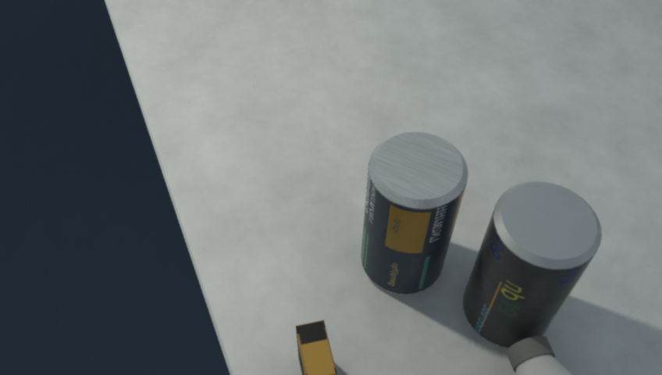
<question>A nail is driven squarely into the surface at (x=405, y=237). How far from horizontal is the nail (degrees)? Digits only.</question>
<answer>0</answer>
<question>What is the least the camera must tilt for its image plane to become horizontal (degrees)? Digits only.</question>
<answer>38</answer>
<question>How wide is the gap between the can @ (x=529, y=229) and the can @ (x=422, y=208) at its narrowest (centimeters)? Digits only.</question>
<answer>2.2</answer>
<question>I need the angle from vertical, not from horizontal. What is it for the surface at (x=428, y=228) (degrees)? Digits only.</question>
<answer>0</answer>
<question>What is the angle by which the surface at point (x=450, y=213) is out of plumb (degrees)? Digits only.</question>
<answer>1</answer>
